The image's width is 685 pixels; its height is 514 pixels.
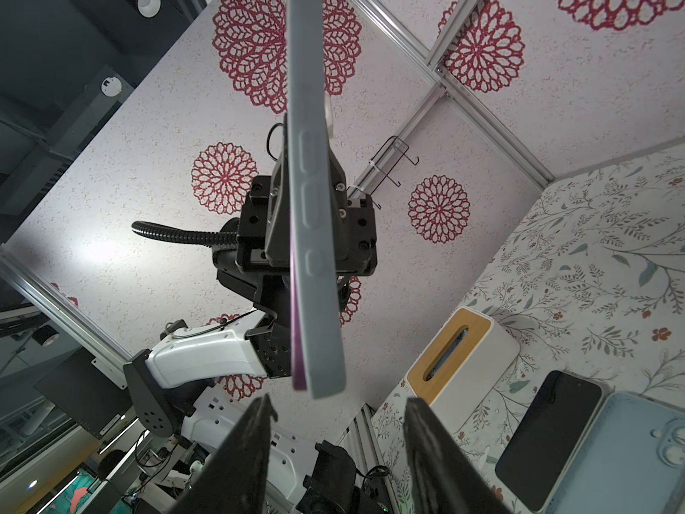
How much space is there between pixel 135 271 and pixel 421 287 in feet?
2.41

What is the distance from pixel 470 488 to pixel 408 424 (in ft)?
0.10

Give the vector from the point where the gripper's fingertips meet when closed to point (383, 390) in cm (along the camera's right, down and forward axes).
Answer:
(11.2, 28.6, 68.4)

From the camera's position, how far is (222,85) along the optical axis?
0.72 meters

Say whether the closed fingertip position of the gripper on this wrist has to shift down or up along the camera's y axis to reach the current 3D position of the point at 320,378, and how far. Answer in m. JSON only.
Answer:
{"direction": "up", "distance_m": 0.021}

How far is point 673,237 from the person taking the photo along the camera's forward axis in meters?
0.38

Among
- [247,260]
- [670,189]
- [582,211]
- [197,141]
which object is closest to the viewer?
[247,260]

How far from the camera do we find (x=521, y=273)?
59.2cm

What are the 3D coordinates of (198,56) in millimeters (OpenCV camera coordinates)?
(-364, -473, 710)

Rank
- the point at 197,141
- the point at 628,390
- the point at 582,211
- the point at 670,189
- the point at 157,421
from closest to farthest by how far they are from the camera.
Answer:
the point at 628,390, the point at 157,421, the point at 670,189, the point at 582,211, the point at 197,141

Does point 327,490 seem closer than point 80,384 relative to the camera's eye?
Yes

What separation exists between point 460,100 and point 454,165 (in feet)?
0.52

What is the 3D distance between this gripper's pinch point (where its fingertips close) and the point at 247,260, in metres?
0.14

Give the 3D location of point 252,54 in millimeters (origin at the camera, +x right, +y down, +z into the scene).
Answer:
(-232, -484, 723)

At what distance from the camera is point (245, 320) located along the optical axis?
354 millimetres

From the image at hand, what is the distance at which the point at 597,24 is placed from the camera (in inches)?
18.51

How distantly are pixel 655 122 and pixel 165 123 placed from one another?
1028mm

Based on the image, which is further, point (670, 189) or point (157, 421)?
point (670, 189)

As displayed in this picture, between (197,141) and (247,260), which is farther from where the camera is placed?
(197,141)

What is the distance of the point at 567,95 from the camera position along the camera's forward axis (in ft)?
1.93

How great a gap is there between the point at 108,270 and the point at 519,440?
2.916 feet

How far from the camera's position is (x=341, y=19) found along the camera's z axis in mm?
745

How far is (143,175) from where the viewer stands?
704mm

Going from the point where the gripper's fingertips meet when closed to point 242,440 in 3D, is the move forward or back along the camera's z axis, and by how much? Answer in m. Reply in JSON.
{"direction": "back", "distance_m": 0.024}

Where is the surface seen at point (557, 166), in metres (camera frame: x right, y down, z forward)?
(0.546, -0.215, 0.734)

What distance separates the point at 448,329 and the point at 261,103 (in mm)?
669

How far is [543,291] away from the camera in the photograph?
508 millimetres
